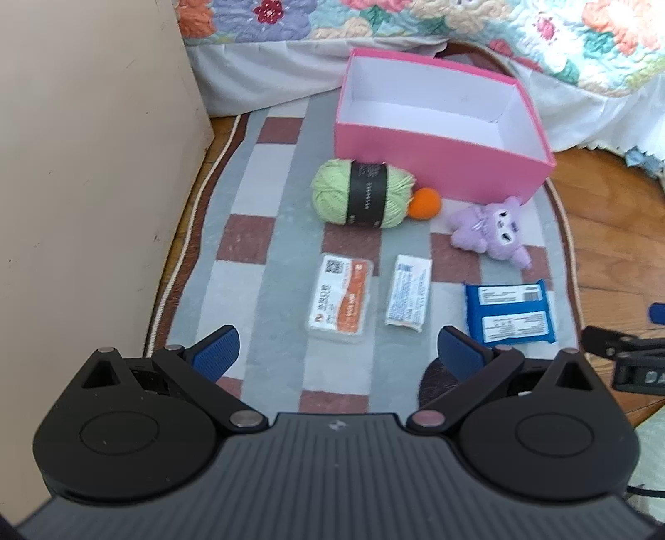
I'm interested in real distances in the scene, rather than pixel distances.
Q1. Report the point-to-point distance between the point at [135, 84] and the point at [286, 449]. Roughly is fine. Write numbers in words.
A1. thirty-six centimetres

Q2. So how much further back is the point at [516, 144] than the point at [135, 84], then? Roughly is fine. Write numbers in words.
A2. seventeen centimetres

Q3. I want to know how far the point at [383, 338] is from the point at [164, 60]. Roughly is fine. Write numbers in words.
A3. forty-two centimetres

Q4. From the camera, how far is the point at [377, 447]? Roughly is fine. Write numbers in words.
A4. five centimetres

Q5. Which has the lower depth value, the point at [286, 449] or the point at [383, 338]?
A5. the point at [286, 449]

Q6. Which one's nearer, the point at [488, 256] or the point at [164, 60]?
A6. the point at [164, 60]

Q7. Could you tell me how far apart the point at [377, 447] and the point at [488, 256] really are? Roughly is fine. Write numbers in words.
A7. thirty-eight centimetres

